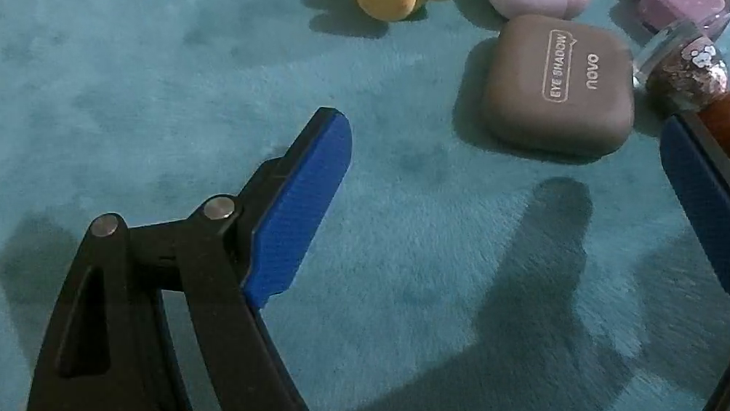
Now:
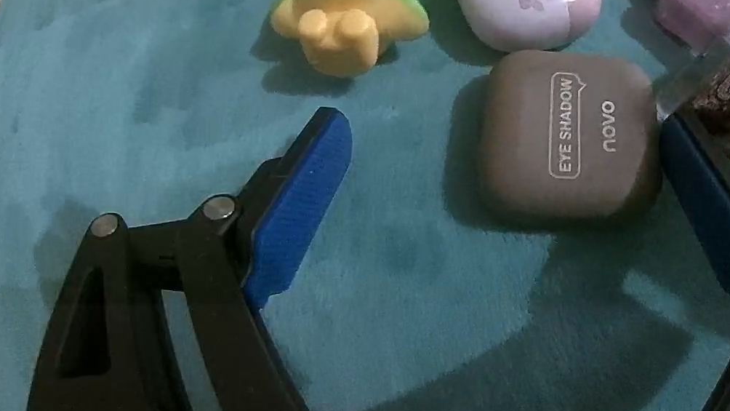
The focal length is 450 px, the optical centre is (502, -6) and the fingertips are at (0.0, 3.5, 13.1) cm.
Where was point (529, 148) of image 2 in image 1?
[528, 78]
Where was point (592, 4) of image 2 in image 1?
out of view
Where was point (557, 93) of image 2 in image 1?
[553, 43]
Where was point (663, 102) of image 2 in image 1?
[639, 66]
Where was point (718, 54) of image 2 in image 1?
[684, 26]
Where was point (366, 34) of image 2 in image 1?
out of view
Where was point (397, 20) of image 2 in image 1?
out of view
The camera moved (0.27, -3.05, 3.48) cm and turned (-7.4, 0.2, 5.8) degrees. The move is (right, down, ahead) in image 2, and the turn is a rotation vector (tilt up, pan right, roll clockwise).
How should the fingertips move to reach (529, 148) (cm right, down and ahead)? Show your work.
In image 1: (528, 78)
Lens distortion: small
With the camera's turn undone = (528, 78) rotated by (7.4, -0.2, -5.8) degrees = (531, 16)
Shift in y = 16 − 148 = -132 px
Pixels from centre = 16 − (-6) = 22 px
Depth = (focal length × move down − pixels from centre × move ahead) ÷ shift = (450 × (-3.05) − 22 × 3.48) ÷ (-132) = (-1372.5 − 76.56) ÷ (-132) = -1449.06 ÷ (-132) = 11.0 cm
Right of the camera = (x − centre x) × depth ÷ focal length = (529 − 502) × 11.0 ÷ 450 = 0.7 cm
Down from the camera = (y − centre y) × depth ÷ focal length = (148 − (-6)) × 11.0 ÷ 450 = 3.8 cm
Offset = (right, down, depth) − fingertips = (0.7, 3.8, 11.0) − (0.0, 3.5, 13.1) = (0.7, 0.3, -2.1) cm
Would closing now pinch that exact spot? yes
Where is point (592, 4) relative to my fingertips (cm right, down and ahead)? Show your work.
In image 1: out of view, so can't triangulate
Depth by eye ≈ 13.7 cm
Right of the camera = (x − centre x) × depth ÷ focal length = (592 − 502) × 13.7 ÷ 450 = 2.7 cm
Down from the camera = (y − centre y) × depth ÷ focal length = (4 − (-6)) × 13.7 ÷ 450 = 0.3 cm
Offset = (right, down, depth) − fingertips = (2.7, 0.3, 13.7) − (0.0, 3.5, 13.1) = (2.7, -3.2, 0.6) cm
Would closing now pinch that exact spot? no
